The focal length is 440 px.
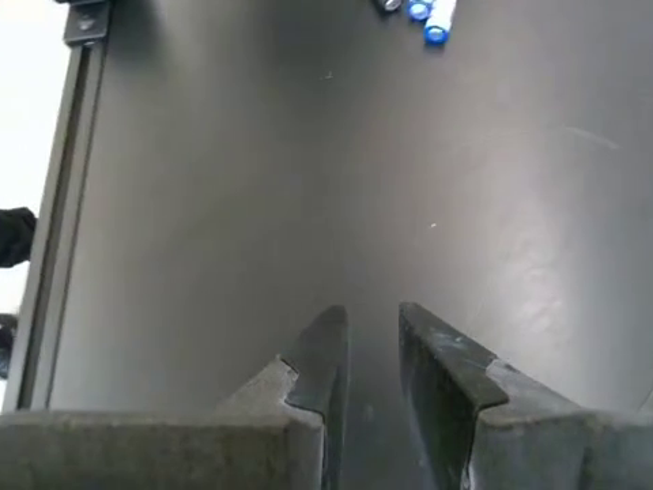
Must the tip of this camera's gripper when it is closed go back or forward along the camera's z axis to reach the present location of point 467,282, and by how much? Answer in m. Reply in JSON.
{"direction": "forward", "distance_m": 0.061}

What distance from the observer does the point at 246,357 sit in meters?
0.174

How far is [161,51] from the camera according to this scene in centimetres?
22.9

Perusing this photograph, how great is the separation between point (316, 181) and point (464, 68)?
8.5 cm

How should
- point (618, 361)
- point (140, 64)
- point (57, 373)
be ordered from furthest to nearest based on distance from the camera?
point (140, 64) → point (57, 373) → point (618, 361)

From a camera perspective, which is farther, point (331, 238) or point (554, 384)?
point (331, 238)

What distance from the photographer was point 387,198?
0.185 metres

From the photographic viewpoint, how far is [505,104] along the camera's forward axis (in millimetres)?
190

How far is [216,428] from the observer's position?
0.035 m

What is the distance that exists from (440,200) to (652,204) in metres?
0.080

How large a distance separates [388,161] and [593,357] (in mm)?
108

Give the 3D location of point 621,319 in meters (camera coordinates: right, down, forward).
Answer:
(0.106, 0.027, 0.158)

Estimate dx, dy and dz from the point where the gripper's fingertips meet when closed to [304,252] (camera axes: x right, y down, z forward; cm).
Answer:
(-2.1, -1.6, 7.4)

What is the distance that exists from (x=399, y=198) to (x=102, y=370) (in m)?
0.141

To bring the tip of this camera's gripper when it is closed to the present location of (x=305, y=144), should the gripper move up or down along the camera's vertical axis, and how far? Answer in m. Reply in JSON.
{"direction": "up", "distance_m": 0.064}

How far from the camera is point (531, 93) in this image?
7.48 inches

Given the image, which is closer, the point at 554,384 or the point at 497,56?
the point at 554,384

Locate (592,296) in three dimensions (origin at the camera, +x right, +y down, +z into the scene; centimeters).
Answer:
(9.8, 1.9, 16.2)

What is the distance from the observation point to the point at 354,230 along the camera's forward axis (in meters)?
0.183

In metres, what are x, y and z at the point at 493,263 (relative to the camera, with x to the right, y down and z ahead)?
(0.064, 0.007, 0.170)

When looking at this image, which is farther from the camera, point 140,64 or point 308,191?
point 140,64

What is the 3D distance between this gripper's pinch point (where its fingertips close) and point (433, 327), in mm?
21

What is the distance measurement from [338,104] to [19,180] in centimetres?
132.7

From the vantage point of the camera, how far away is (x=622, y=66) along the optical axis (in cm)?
18.8

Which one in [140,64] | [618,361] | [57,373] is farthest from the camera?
[140,64]

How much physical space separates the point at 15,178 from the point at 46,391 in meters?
1.299

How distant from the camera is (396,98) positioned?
0.652 ft
